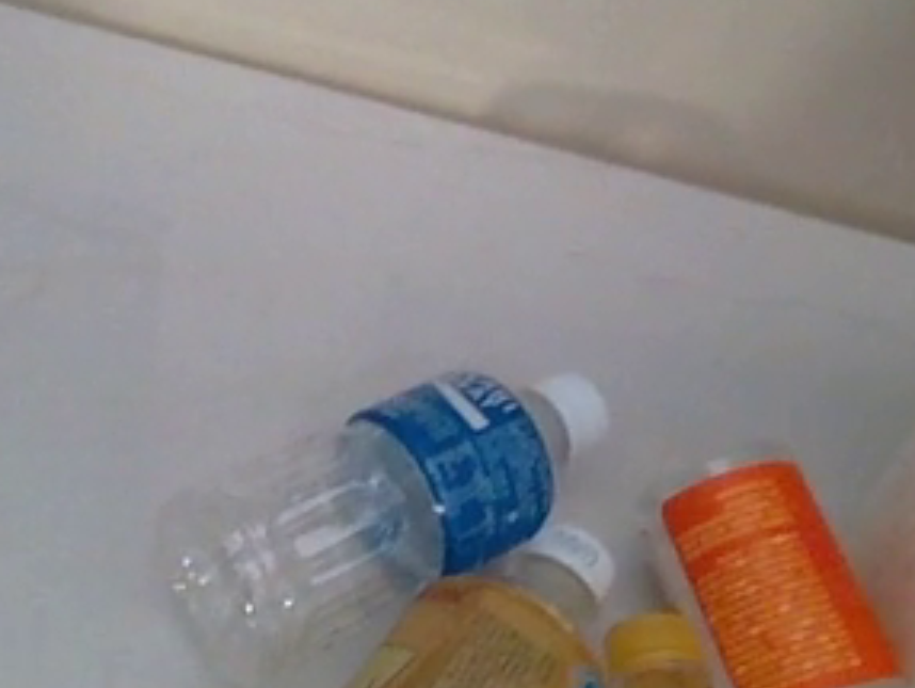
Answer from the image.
Of the blue-labelled bottle near (372, 516) or the orange-labelled bottle near (779, 590), which would a right-moving sweep hit last? The orange-labelled bottle.
Would pushing the orange-labelled bottle near (779, 590) to the left, as seen from the camera, move it toward the blue-labelled bottle near (372, 516)? Yes.
